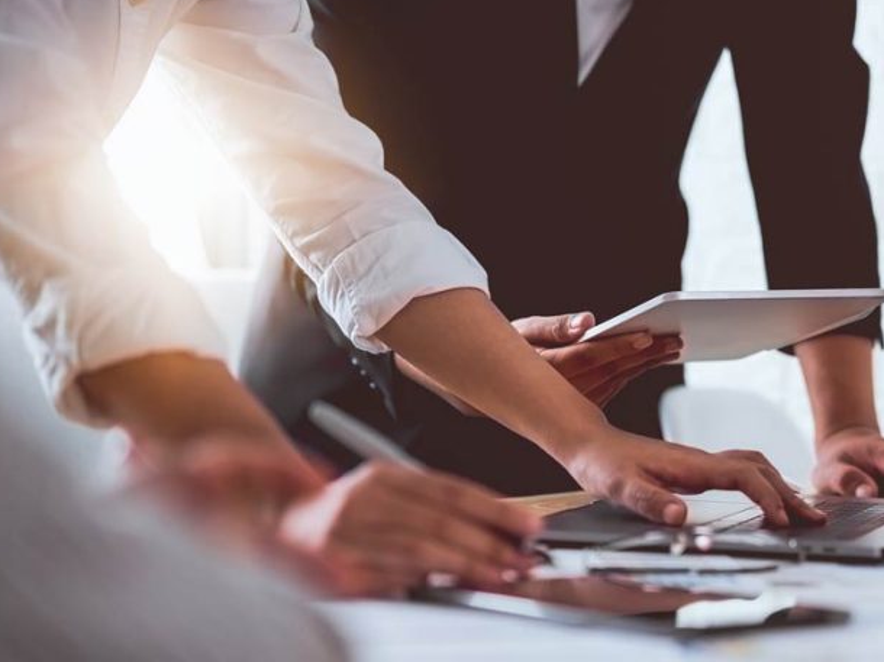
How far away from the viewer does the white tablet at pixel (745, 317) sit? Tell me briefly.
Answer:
Maybe 173 cm.
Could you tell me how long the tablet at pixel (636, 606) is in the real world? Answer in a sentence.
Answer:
That's around 22 cm.
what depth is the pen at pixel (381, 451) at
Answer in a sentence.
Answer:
That's 128 cm.
